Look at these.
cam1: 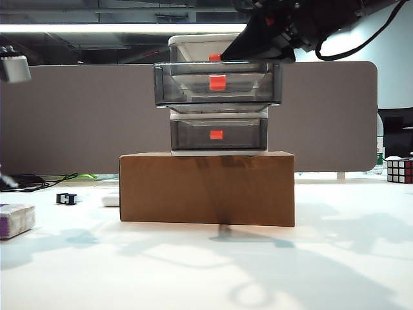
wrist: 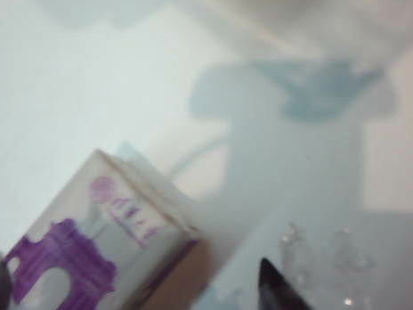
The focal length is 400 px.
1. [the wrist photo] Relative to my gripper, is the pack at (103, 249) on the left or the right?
left
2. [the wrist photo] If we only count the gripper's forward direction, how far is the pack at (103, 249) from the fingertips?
3.8 cm
